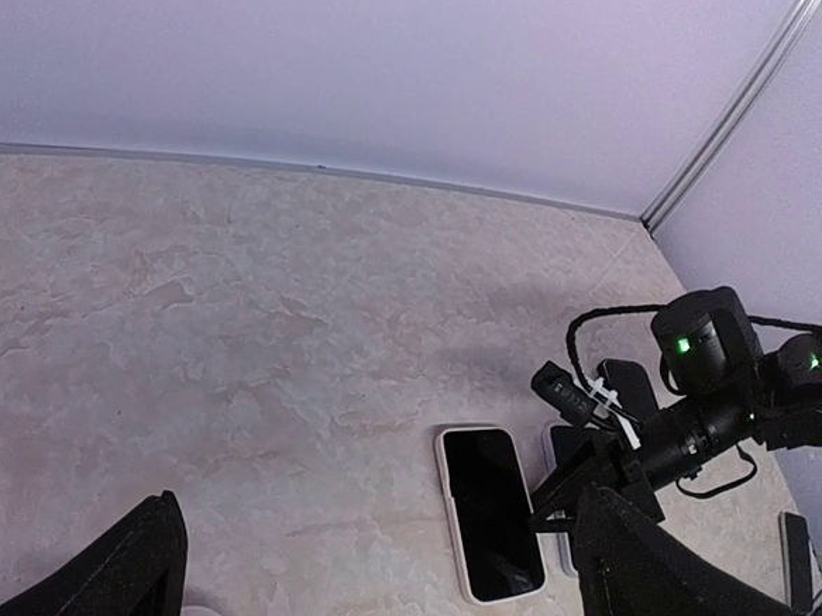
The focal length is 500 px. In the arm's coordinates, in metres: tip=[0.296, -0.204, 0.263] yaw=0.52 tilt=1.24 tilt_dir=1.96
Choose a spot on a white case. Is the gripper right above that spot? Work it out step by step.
White case: at (491, 510)
Going straight down, the gripper lands at: (245, 610)
Offset right in the picture ≈ 0.186 m
Offset up in the picture ≈ 0.085 m
Picture right, in the arm's axes = (cos(yaw), sin(yaw)) = (cos(0.52), sin(0.52)) = (0.868, 0.497)
Picture up, in the arm's axes = (-sin(yaw), cos(yaw)) = (-0.497, 0.868)
Move = offset right · picture right + offset up · picture up = 0.186 · (0.868, 0.497) + 0.085 · (-0.497, 0.868) = (0.119, 0.166) m
Goal = tip + move = (0.296, -0.204) + (0.119, 0.166) = (0.415, -0.038) m
Length of the move = √(0.119² + 0.166²) = 0.204 m
Lined up (within 0.02 m)? 0.204 ≥ 0.02, so no
